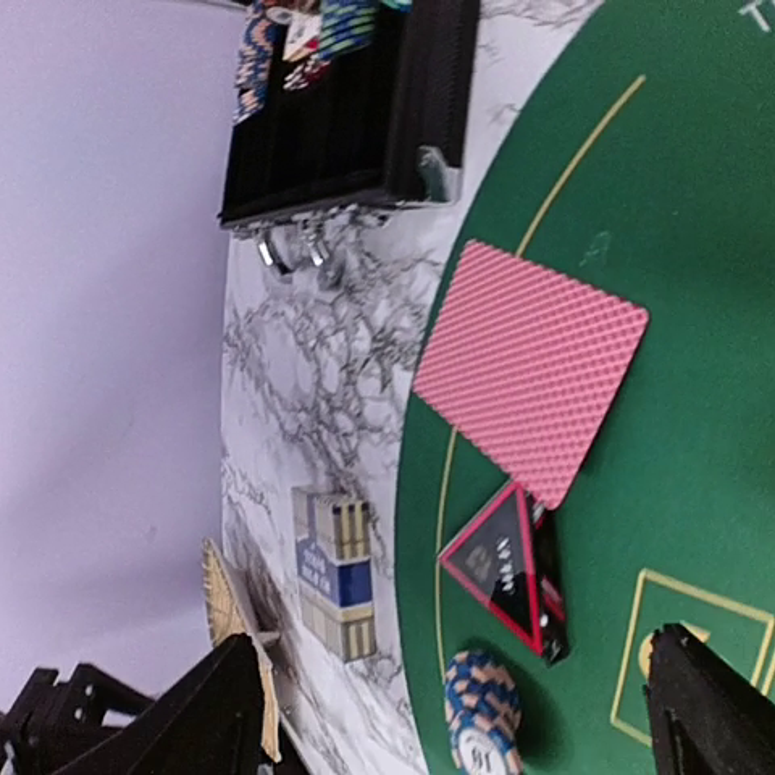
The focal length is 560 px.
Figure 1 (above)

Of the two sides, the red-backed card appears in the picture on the right.
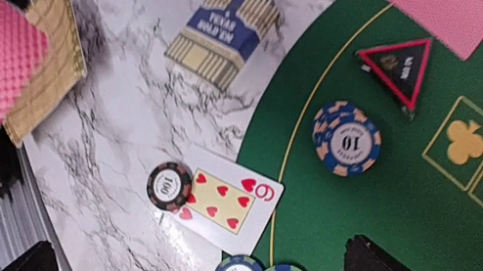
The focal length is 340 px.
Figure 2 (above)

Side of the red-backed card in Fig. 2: right.
